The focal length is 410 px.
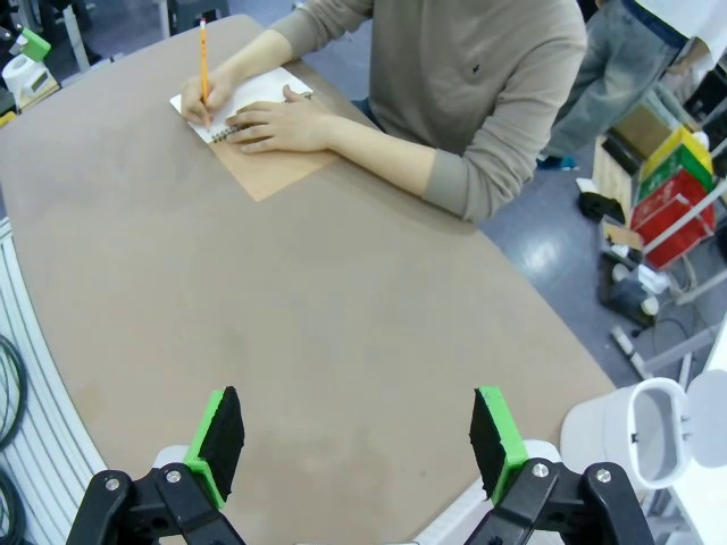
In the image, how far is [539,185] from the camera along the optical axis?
6.484ft

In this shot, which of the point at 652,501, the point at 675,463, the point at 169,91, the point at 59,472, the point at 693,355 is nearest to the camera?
the point at 675,463

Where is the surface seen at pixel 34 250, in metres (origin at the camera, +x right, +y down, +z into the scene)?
(-0.474, -0.045, 0.457)

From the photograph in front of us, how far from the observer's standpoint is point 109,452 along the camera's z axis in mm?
381

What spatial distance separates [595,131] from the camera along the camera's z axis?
168.4 centimetres

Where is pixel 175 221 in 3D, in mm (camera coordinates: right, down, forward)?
(-257, -81, 517)

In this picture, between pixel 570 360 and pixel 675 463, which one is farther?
pixel 570 360

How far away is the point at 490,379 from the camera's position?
1.664 ft

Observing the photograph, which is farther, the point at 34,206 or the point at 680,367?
the point at 680,367

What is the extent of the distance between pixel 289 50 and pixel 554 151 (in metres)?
1.721

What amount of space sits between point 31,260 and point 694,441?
90.2cm

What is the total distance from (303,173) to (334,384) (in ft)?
1.009

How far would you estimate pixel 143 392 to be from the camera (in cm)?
42.0

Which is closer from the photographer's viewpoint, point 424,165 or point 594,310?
point 424,165

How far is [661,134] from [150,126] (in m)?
2.847

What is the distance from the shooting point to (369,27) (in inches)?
88.46

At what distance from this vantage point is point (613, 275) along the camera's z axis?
5.867 ft

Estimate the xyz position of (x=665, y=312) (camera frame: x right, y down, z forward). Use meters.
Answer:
(1.647, 0.170, 1.842)

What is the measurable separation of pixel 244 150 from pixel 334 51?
6.082 ft

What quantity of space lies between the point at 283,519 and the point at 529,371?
36.5 cm

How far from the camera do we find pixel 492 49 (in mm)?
525

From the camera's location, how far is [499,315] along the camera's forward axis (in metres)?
0.550

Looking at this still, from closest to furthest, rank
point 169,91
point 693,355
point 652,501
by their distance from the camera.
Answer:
point 169,91 < point 652,501 < point 693,355
